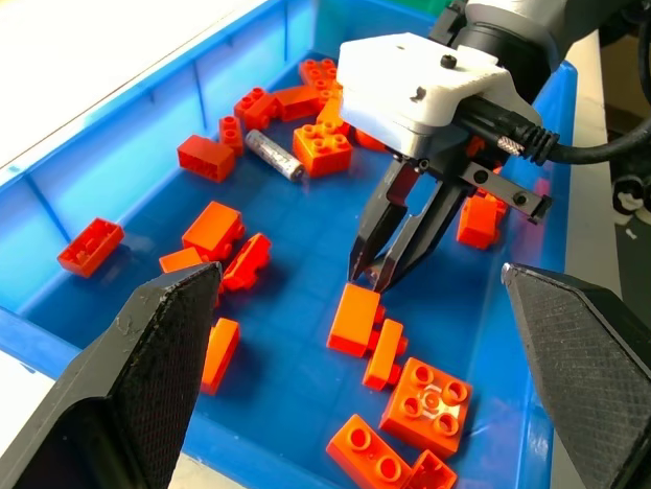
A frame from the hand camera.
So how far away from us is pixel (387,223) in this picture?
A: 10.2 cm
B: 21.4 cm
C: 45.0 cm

B

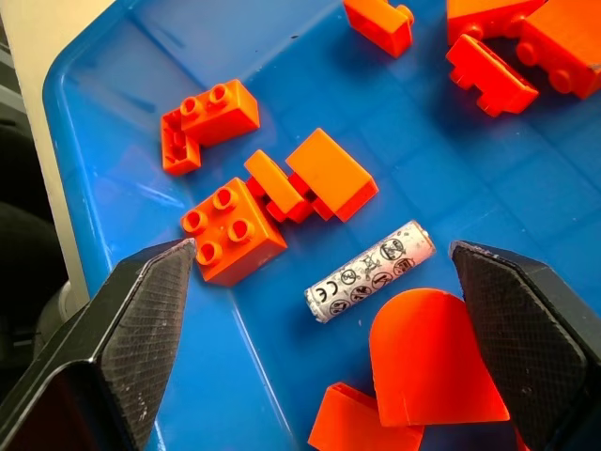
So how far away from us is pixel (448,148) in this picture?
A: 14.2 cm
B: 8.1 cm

A

